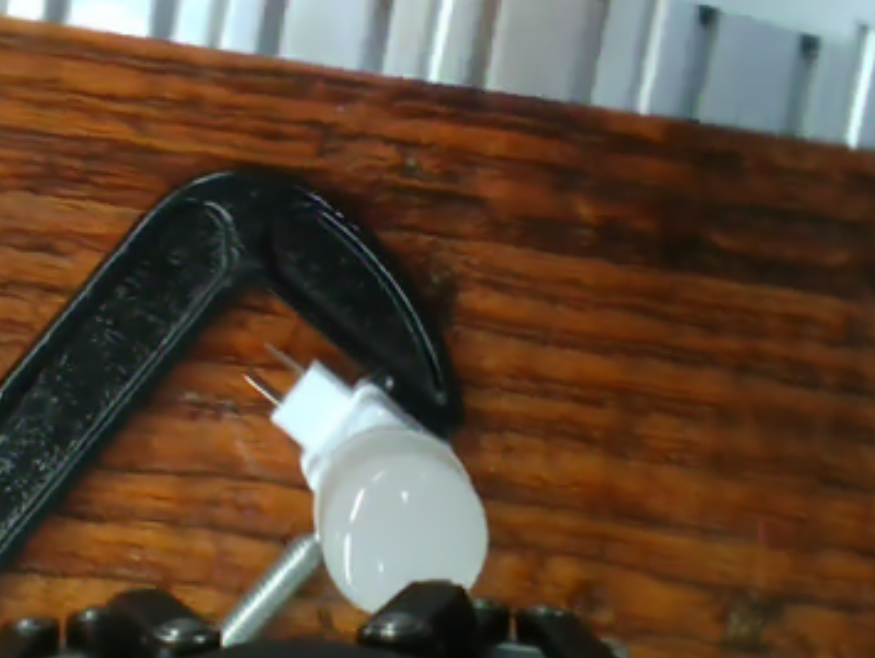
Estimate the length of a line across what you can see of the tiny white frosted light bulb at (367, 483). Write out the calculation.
True span ≈ 4.4 cm
Endpoints: (314, 504), (453, 452)
Span in the image = √((453 - 314)² + (504 - 452)²) = 148 px
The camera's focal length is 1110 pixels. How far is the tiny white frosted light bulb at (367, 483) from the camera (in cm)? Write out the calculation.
Distance from the camera = focal length × true span / span in the image = 1110 × 4.4 / 148 = 33.0 cm
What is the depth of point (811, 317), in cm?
42.1
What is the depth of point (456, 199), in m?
0.417
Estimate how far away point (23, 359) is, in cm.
40.8
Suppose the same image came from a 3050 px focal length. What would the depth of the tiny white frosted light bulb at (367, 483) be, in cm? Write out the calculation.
Distance from the camera = focal length × true span / span in the image = 3050 × 4.4 / 148 = 90.7 cm
